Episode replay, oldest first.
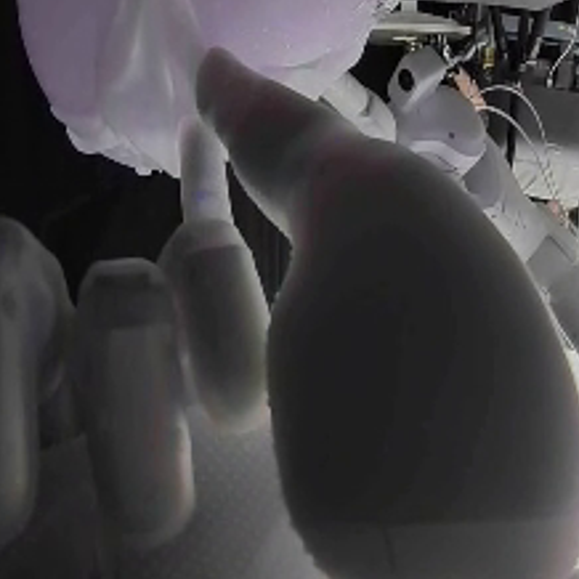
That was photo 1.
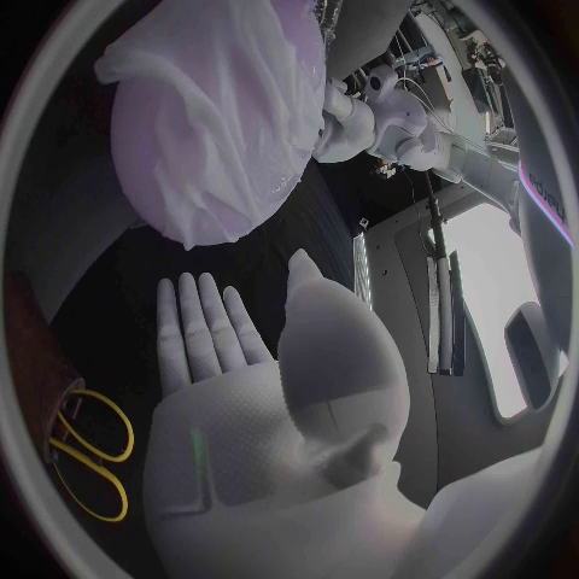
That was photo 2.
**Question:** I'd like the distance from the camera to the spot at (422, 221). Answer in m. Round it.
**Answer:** That's 1.72 m.

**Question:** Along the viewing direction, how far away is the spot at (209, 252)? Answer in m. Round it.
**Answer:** Looks like 0.65 m.

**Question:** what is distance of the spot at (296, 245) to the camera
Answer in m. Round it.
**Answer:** The camera is 1.15 m from the spot at (296, 245).

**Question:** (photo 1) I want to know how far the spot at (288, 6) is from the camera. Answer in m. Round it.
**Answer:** Approximately 0.11 m.

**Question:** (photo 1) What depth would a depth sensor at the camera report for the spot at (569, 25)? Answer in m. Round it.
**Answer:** That's 0.91 m.

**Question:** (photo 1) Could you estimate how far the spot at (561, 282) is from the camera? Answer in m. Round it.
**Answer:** It's roughly 0.47 m from the lens.

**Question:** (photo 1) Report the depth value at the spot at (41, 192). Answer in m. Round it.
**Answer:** It's about 0.59 m away.

